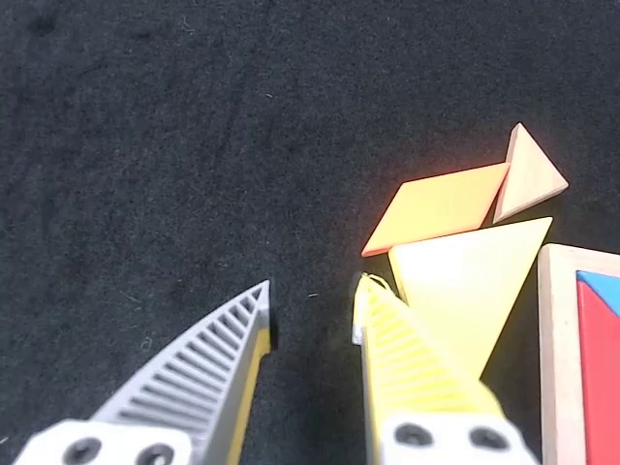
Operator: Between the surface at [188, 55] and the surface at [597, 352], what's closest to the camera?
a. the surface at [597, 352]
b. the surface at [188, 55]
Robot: a
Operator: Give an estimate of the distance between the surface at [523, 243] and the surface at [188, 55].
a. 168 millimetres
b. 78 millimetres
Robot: a
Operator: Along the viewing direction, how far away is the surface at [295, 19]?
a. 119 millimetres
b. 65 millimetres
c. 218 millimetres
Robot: c
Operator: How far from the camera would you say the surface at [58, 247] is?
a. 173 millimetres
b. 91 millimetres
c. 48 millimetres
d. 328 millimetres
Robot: a
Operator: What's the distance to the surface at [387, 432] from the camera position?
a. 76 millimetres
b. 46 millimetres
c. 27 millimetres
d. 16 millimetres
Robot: a
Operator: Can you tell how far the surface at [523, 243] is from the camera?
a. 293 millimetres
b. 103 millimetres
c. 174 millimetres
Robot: c
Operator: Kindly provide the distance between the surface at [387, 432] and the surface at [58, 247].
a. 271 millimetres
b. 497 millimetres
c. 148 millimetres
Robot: c
